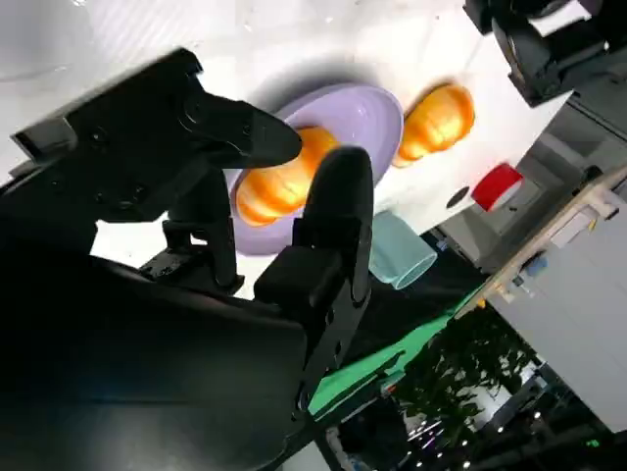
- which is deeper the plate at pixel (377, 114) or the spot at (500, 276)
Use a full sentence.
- Between the plate at pixel (377, 114) and the spot at (500, 276), the more distant from the lens is the spot at (500, 276).
